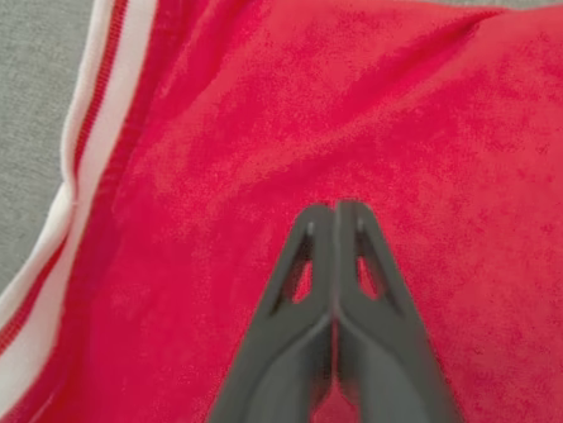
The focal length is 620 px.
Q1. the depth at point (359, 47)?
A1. About 14.3 cm.

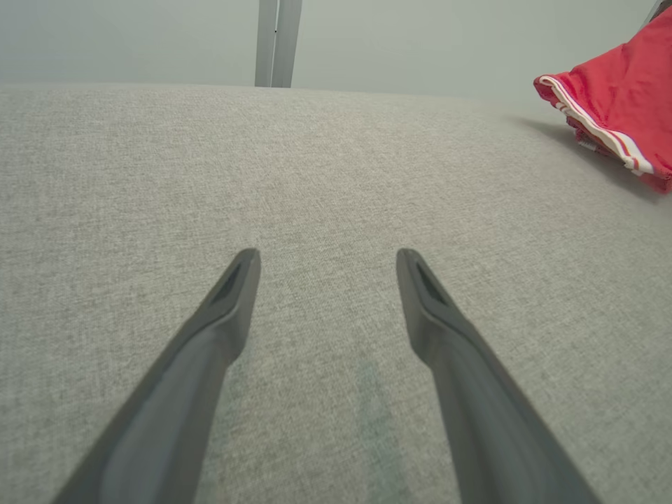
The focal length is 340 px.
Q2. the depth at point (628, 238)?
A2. About 24.6 cm.

